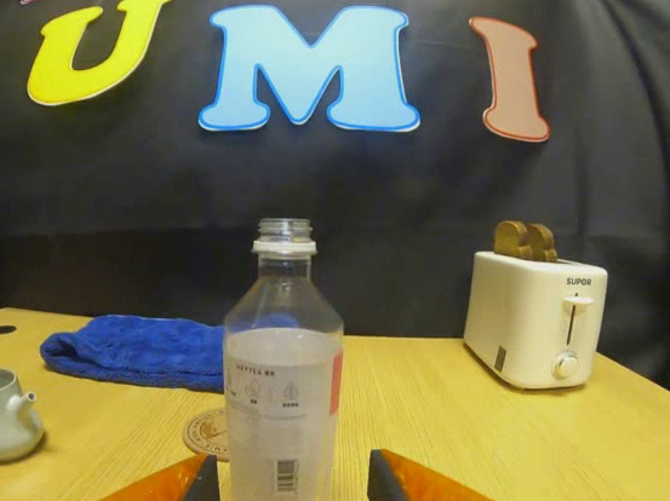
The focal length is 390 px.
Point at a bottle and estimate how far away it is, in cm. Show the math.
Pixel: (280, 323)
Edges: (224, 376), (339, 376)
Size in the image = 339 - 224 = 115 px
Actual size: about 5.1 cm
Distance = focal length * actual size / size in the image = 390 * 5.1 / 115 = 17.3 cm
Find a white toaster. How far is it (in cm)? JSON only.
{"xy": [538, 299], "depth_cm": 35.2}
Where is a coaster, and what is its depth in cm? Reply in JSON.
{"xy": [205, 436], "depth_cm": 31.1}
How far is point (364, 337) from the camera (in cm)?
64.7
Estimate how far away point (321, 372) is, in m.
0.16
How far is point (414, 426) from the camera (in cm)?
32.9
